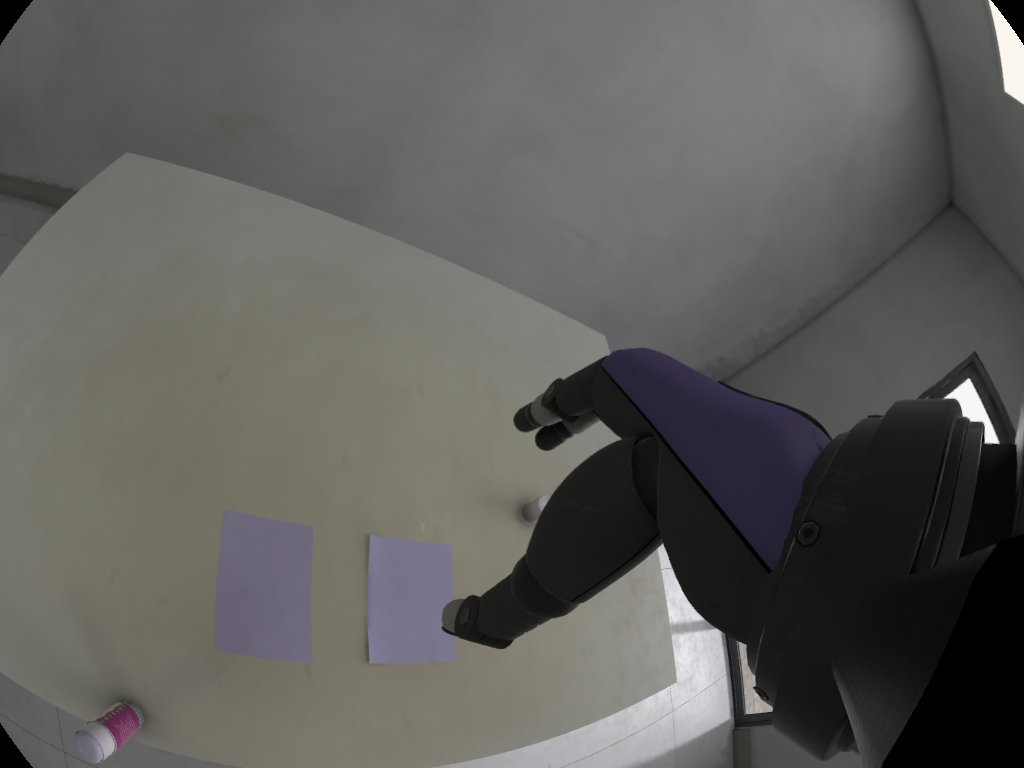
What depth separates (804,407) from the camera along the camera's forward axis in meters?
1.754

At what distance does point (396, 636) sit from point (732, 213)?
1.688 metres

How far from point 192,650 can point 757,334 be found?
255.4cm

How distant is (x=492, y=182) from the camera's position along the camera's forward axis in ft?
3.669

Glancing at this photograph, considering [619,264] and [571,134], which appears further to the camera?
[619,264]

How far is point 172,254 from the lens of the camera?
13.68 inches

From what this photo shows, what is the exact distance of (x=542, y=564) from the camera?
8.7 centimetres

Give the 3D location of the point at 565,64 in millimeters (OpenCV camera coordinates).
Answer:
(155, -927, 785)

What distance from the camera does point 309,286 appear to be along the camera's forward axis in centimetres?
47.6

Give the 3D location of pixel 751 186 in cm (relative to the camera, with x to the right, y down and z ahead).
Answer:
(95.6, -78.8, 111.4)

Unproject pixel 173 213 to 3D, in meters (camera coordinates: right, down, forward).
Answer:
(-0.539, -0.272, 0.368)

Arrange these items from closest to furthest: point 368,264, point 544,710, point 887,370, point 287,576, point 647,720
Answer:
point 287,576
point 544,710
point 368,264
point 647,720
point 887,370

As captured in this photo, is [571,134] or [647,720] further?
[647,720]

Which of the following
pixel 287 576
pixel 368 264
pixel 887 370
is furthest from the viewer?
pixel 887 370

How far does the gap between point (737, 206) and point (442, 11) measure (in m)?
1.282

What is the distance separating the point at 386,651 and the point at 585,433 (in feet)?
1.613

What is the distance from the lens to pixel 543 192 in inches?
45.86

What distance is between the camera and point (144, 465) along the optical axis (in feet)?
0.777

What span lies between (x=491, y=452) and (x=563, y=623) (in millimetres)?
267

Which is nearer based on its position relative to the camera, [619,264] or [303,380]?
[303,380]

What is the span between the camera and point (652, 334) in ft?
6.085

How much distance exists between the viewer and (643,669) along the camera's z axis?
17.66 inches

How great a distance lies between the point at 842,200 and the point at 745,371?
1.338 meters
